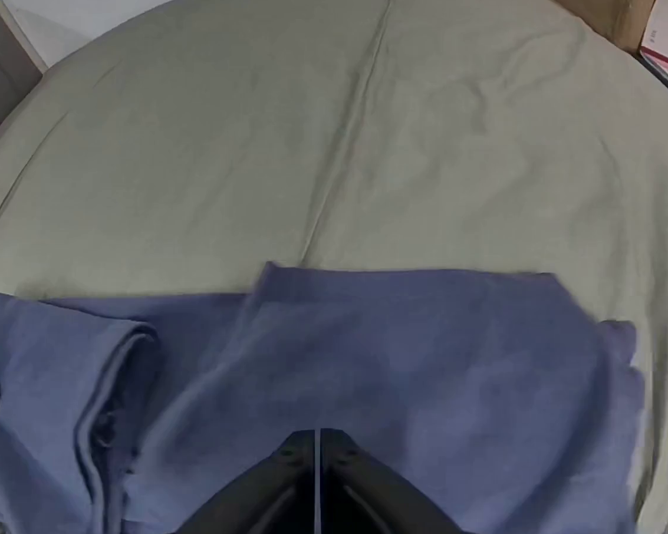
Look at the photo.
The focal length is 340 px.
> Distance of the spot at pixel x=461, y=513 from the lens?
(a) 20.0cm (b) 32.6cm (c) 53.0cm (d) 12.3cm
(d) 12.3cm
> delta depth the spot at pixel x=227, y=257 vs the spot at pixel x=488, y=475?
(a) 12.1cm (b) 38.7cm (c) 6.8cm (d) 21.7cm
(c) 6.8cm
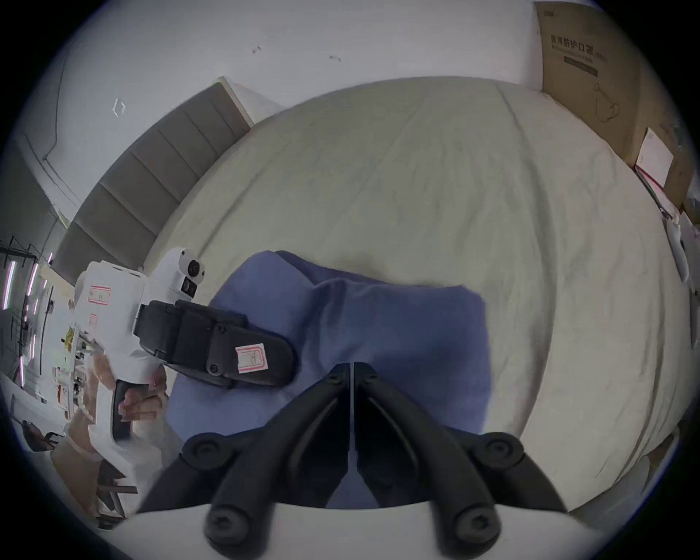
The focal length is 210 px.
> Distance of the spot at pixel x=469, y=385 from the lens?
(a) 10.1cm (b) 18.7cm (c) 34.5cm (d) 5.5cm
(a) 10.1cm
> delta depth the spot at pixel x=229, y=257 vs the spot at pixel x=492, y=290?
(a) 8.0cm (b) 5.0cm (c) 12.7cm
(c) 12.7cm
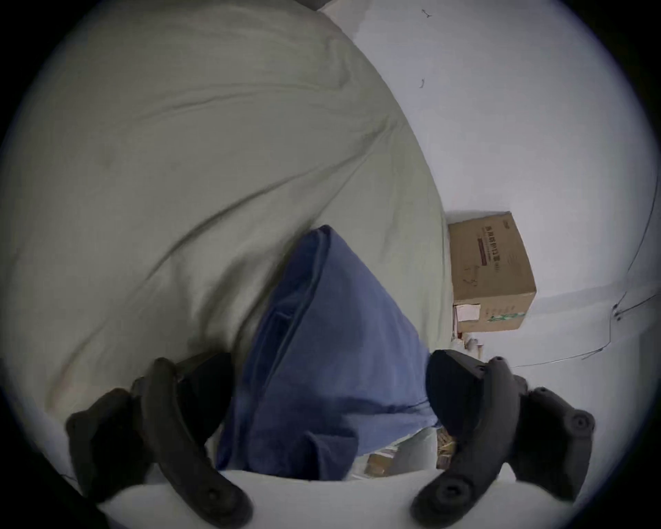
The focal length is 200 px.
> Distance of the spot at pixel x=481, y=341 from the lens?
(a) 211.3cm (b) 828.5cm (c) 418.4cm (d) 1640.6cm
(a) 211.3cm
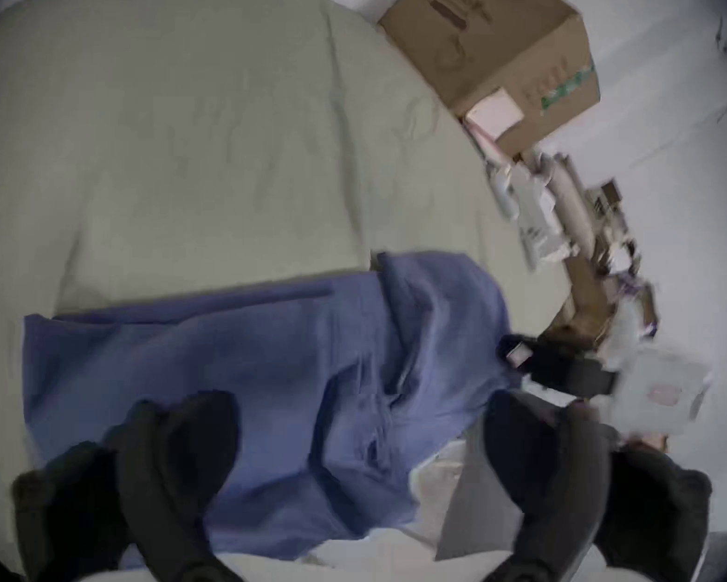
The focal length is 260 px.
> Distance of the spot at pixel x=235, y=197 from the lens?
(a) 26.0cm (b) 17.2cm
(b) 17.2cm
